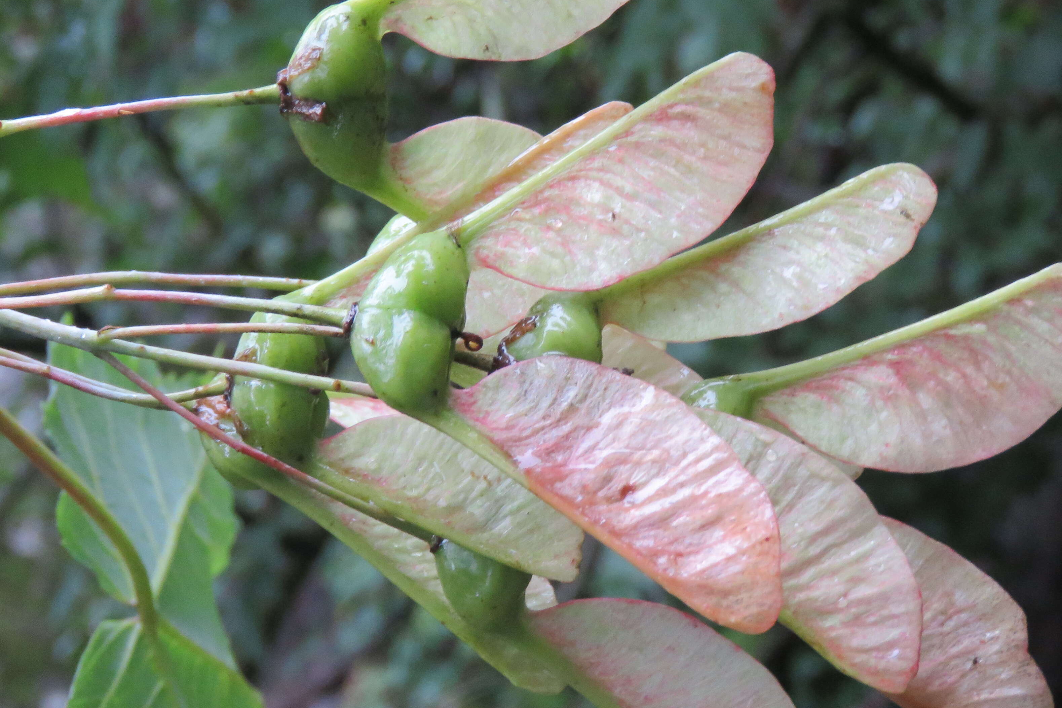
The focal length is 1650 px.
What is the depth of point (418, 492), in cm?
11.1
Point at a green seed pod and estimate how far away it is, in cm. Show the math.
Location: (339, 98)
Edges: (328, 8), (351, 187)
Apparent span = sqrt((351 - 328)^2 + (187 - 8)^2) = 180 px
True span: about 1.2 cm
Depth = focal length * true span / apparent span = 1650 * 1.2 / 180 = 11.0 cm
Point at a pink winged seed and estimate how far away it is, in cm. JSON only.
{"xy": [959, 379], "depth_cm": 11.9}
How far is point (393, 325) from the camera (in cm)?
10.5
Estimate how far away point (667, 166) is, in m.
0.114
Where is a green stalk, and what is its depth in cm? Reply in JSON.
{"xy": [22, 445], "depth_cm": 12.3}
